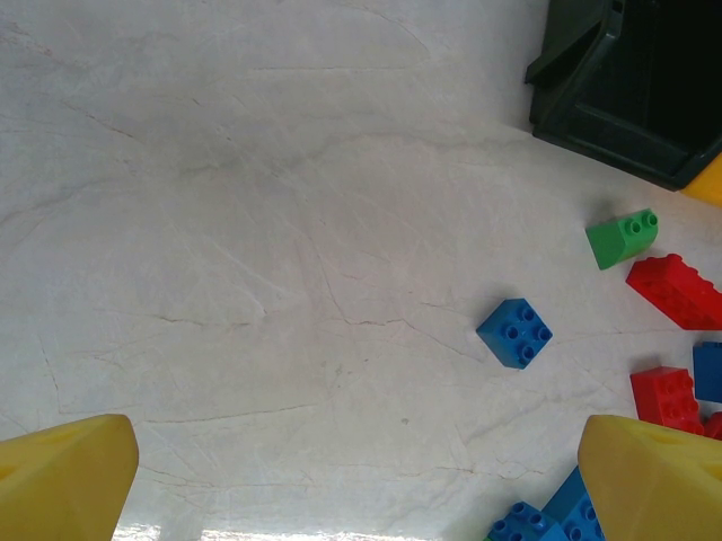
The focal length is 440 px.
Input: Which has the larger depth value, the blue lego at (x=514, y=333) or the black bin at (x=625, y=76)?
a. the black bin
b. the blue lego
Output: a
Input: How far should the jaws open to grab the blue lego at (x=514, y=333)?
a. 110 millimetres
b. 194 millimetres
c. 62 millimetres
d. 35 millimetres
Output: d
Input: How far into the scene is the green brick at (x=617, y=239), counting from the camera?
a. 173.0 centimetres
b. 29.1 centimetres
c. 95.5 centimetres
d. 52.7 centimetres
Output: b
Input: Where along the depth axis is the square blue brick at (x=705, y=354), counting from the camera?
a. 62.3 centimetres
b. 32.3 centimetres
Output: b
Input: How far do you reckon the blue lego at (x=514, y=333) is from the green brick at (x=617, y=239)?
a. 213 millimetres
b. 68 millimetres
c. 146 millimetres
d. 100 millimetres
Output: d
